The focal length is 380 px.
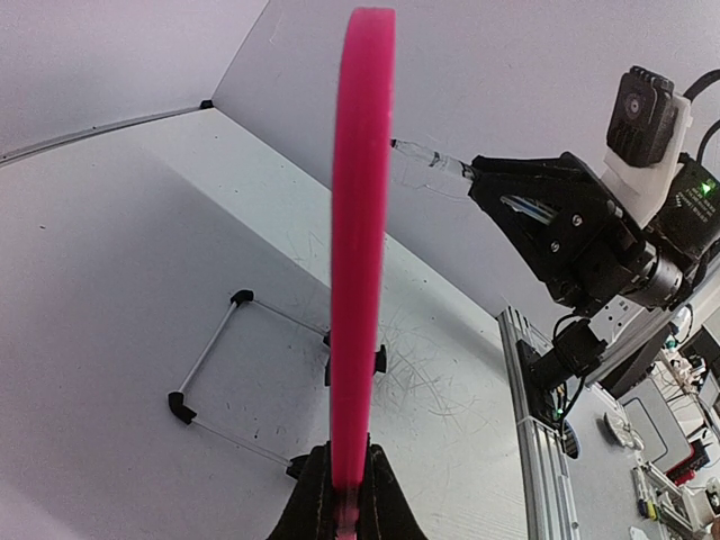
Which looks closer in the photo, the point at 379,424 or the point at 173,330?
the point at 173,330

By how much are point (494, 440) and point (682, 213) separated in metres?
0.364

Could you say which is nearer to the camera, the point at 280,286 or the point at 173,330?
the point at 173,330

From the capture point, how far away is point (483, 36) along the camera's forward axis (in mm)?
545

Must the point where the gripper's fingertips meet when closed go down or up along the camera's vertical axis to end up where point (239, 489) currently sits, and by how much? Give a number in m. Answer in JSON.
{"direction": "down", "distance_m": 0.108}

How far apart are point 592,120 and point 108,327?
75.0 cm

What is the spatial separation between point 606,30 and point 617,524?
33.61 inches

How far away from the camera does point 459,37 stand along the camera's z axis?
0.556m

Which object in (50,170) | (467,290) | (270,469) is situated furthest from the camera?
(467,290)

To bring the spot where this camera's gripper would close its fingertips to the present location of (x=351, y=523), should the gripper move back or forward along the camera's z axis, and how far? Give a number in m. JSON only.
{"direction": "back", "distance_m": 0.020}

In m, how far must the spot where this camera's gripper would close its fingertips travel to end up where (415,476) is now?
0.287

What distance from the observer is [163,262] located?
0.342m

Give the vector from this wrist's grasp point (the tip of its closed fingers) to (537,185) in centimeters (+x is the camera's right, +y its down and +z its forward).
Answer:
(10.2, -9.4, 9.6)

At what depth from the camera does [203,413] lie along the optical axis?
260 mm

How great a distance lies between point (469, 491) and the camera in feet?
1.141

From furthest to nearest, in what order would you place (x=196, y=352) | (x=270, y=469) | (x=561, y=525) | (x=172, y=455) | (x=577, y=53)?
1. (x=577, y=53)
2. (x=561, y=525)
3. (x=196, y=352)
4. (x=270, y=469)
5. (x=172, y=455)

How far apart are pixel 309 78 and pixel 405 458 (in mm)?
623

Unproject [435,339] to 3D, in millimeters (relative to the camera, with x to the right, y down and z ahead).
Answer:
(123, 110, 536)

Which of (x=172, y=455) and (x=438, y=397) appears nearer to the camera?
(x=172, y=455)

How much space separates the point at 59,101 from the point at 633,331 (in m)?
0.959

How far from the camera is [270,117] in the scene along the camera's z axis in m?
0.691

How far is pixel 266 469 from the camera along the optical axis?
25.5 cm

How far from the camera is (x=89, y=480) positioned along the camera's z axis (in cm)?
17.2

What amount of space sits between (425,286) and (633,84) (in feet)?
1.657

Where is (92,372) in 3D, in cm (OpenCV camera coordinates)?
(-18.4, 7.9, 22.4)

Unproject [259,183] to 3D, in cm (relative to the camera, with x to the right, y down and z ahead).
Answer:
(-13.8, -12.0, 56.4)

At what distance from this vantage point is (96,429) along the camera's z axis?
199mm
